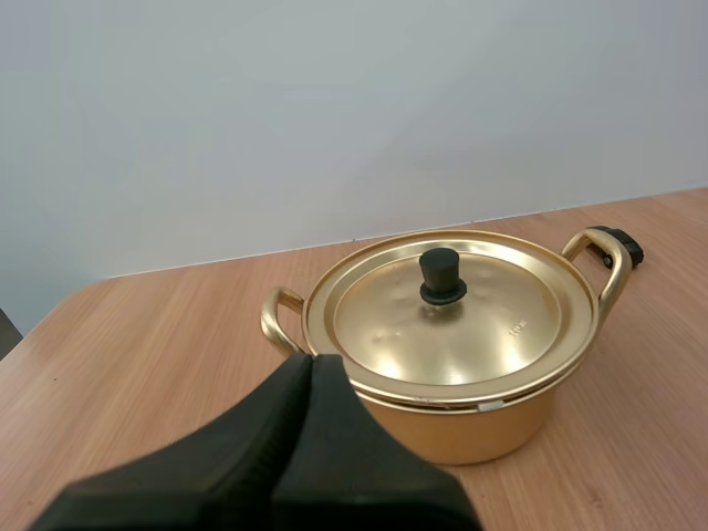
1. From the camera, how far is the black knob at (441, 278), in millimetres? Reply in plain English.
The black knob at (441, 278) sits 243 millimetres from the camera.
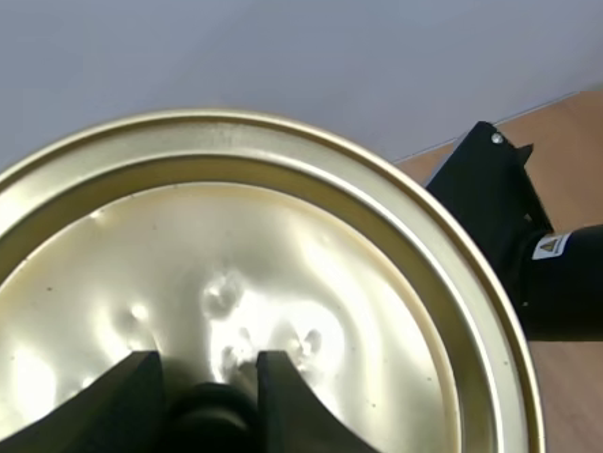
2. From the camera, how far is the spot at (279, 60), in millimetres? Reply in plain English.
The spot at (279, 60) sits 311 millimetres from the camera.
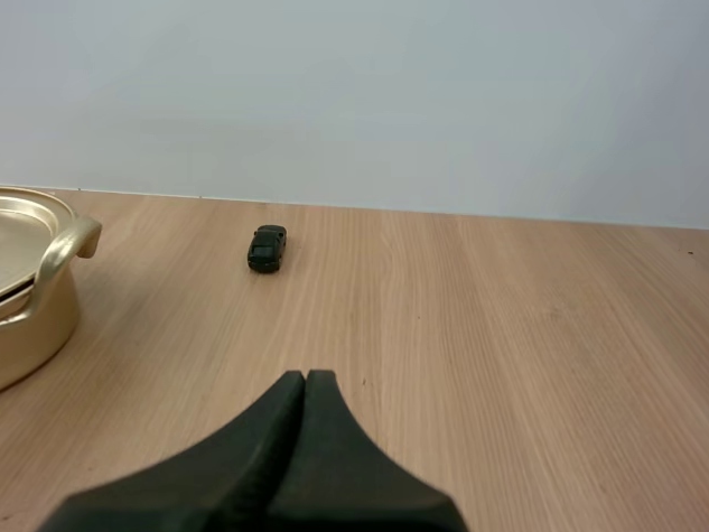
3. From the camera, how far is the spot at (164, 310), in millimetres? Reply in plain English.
The spot at (164, 310) sits 332 millimetres from the camera.
